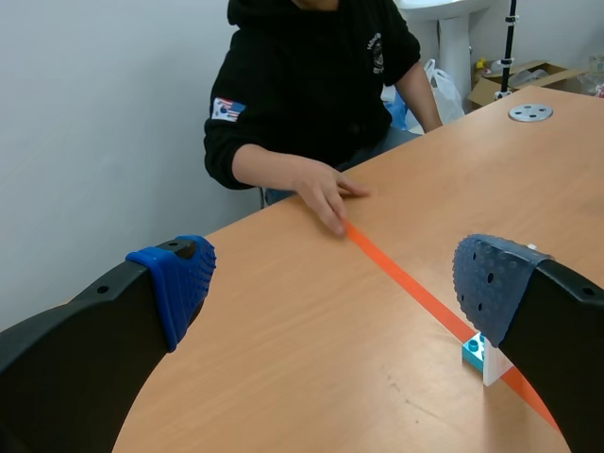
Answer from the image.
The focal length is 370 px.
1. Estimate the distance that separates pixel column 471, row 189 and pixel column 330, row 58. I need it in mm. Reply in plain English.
roughly 405 millimeters
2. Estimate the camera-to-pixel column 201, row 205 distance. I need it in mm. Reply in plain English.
1084 millimeters or so.
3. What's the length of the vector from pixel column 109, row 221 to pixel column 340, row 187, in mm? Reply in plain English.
Around 587 millimeters.
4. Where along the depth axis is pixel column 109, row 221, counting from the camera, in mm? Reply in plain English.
That's 881 millimeters.
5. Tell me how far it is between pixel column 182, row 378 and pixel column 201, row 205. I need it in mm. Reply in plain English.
I'd say 725 millimeters.
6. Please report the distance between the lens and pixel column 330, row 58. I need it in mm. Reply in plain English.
About 766 millimeters.
